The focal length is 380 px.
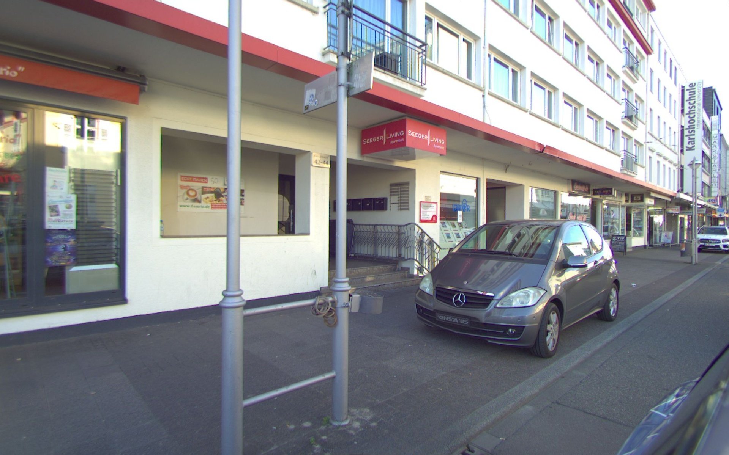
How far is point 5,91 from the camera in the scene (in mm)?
4199

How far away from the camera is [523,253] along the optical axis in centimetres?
485

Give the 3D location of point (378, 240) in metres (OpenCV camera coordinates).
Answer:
(0.49, 0.45, 9.84)

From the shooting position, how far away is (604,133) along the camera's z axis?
1912cm

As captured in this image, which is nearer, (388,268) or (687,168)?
(388,268)

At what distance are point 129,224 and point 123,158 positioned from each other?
0.84 metres

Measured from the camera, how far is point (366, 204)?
10150 mm

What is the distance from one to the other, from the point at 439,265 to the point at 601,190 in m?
16.1

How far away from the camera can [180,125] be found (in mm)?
5446

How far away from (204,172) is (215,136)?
6.30 ft

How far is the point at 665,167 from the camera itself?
2910 cm

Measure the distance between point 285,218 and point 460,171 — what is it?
4.91 meters

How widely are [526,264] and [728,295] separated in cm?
717

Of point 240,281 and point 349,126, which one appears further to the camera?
point 240,281

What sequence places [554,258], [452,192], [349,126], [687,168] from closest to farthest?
[349,126]
[554,258]
[452,192]
[687,168]

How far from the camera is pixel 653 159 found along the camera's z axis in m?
27.0

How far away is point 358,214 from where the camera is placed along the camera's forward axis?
1059cm

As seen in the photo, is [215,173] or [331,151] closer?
[331,151]

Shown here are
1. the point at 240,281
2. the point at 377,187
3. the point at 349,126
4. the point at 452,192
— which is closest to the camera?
the point at 349,126

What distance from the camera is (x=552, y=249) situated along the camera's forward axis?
191 inches

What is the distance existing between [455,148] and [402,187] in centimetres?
194

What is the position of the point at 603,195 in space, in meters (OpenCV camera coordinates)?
(12.26, -1.32, 18.97)

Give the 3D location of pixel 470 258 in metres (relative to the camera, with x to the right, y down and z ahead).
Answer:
(1.48, 0.46, 5.03)
